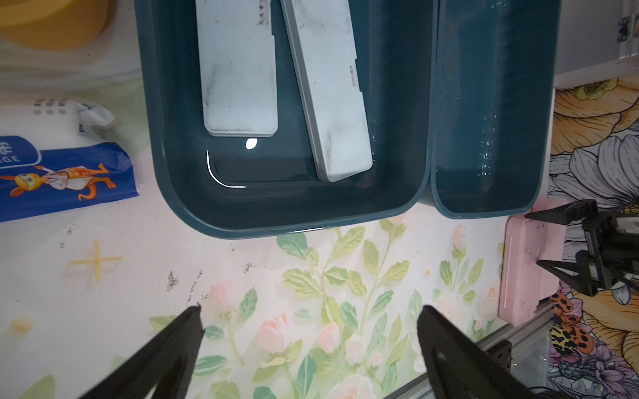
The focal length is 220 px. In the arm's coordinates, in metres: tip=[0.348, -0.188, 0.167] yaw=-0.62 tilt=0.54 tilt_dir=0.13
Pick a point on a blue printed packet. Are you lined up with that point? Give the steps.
Blue printed packet: at (62, 173)
Where the gripper would land: (253, 228)
Gap right in the image ≈ -0.134 m
Gap up in the image ≈ 0.057 m
Image right, in the arm's axes = (cos(yaw), sin(yaw)) = (cos(-0.62), sin(-0.62)) = (0.814, -0.581)
Image up, in the arm's axes = (-sin(yaw), cos(yaw)) = (0.581, 0.814)
Move = gap right · image right + gap up · image up = -0.134 · (0.814, -0.581) + 0.057 · (0.581, 0.814) = (-0.076, 0.124) m
New position = tip + move = (0.348, -0.188) + (-0.076, 0.124) = (0.272, -0.064) m
Length of the move = √((-0.076)² + 0.124²) = 0.145 m
Lined up (within 0.02 m)? 0.145 ≥ 0.02, so no
